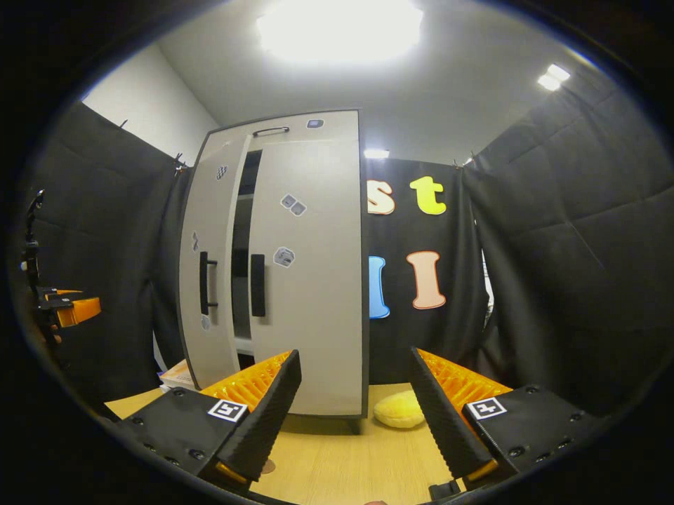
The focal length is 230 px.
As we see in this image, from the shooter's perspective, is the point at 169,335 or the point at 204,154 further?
the point at 169,335

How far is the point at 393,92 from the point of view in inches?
44.22

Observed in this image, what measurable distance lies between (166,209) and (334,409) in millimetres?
1217

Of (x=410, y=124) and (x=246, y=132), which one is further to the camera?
(x=410, y=124)

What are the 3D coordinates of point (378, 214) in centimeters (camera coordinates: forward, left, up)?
(99.6, -18.9, 19.5)

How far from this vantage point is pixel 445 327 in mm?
909

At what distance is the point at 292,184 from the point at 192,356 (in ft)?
1.63

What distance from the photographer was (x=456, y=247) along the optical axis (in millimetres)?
991

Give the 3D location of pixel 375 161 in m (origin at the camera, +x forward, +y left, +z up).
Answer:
(1.099, -0.197, 0.554)

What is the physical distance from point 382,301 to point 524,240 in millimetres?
652

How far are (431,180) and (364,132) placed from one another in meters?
0.72

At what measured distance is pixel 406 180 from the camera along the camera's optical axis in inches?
42.12

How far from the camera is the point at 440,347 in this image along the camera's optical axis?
88.6 cm

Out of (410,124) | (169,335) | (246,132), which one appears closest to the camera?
(246,132)

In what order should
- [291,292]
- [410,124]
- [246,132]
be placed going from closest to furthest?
[291,292], [246,132], [410,124]

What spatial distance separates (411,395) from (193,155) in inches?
83.02

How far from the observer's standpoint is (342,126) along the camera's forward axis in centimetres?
51.9

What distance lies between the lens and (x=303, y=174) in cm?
46.1

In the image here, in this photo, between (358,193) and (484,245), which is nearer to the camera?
(358,193)

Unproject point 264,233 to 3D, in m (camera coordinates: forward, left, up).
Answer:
(0.433, 0.146, 0.043)

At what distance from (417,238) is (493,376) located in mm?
859

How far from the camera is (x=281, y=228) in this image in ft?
1.45

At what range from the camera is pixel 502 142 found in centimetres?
71.5
